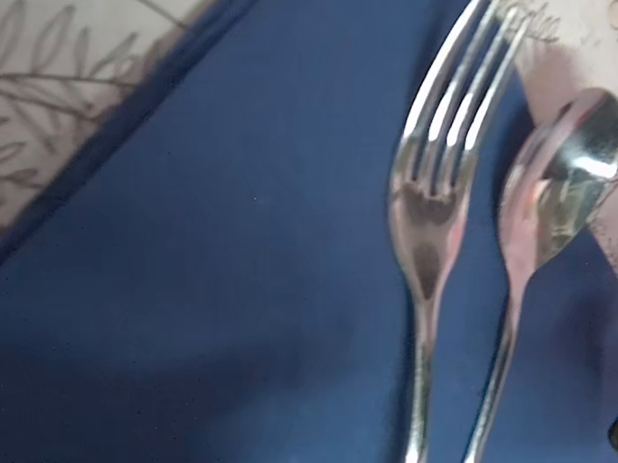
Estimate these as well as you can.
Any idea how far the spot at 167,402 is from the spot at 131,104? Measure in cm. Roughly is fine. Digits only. 5
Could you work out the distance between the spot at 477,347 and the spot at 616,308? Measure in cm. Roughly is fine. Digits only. 6
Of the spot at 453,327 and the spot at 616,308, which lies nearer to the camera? spot at 453,327
